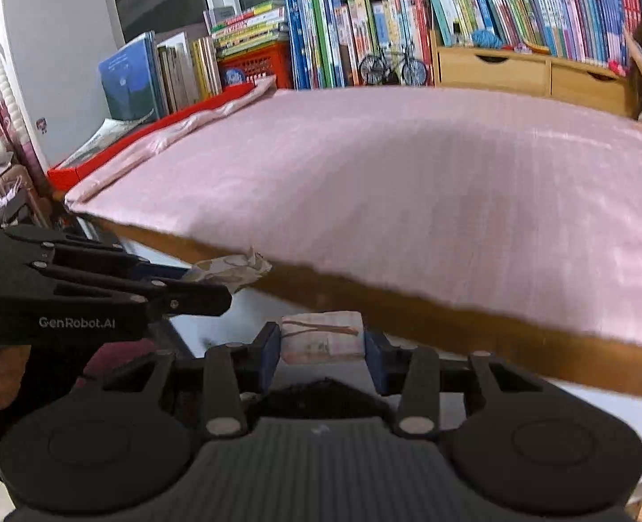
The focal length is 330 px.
| viewer distance to the surface at 531,93 | 0.505 meters |
| viewer distance to the surface at 178,232 | 0.293 meters |
| viewer distance to the surface at 384,251 | 0.213 meters |
| viewer distance to the surface at 164,62 | 0.631 meters |
| viewer distance to the surface at 493,146 | 0.315 meters |
| viewer distance to the surface at 128,315 | 0.120 meters |
